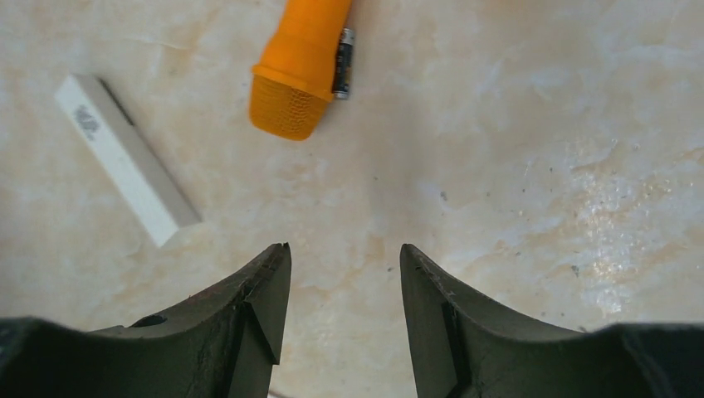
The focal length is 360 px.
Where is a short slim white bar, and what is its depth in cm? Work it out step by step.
Location: (124, 158)
Edges: (103, 169), (144, 141)
Span in pixels = √((144 − 103)² + (169 − 141)²) = 50 px
True span ≈ 3.7 cm
Depth = focal length × true span / span in pixels = 360 × 3.7 / 50 = 26.6 cm
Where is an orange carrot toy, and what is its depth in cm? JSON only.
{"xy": [303, 58], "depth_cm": 19.8}
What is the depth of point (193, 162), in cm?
27.9
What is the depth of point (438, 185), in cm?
22.1
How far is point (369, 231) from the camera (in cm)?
24.0
